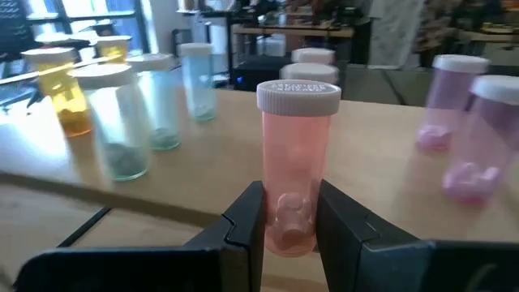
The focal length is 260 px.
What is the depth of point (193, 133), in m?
0.212
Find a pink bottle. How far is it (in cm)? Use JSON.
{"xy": [298, 102], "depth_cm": 7.3}
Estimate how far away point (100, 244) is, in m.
0.296
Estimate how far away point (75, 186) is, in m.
0.151
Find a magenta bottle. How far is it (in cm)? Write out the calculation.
Position in the image: (458, 68)
Opposite edges: (441, 149), (462, 55)
Span in pixels = √((462 - 441)² + (149 - 55)²) = 96 px
Physical span ≈ 6.5 cm
Depth = focal length · physical span / span in pixels = 260 · 6.5 / 96 = 17.6 cm
